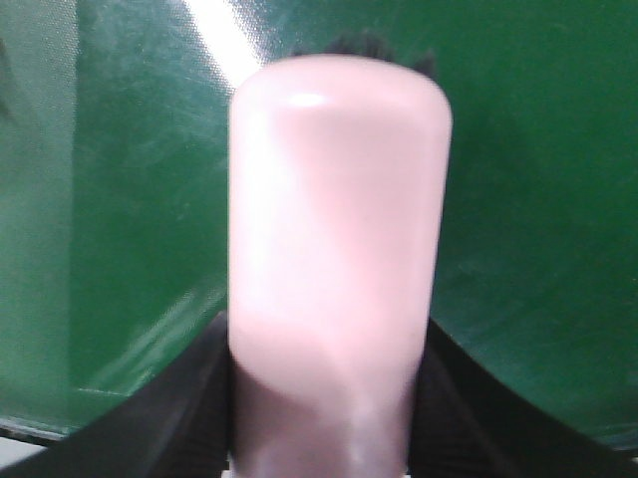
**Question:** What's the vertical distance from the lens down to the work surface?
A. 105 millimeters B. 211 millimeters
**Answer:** B

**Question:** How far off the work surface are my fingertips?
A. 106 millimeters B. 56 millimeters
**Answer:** A

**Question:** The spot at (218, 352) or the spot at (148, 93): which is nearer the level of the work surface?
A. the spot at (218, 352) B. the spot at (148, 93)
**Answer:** B

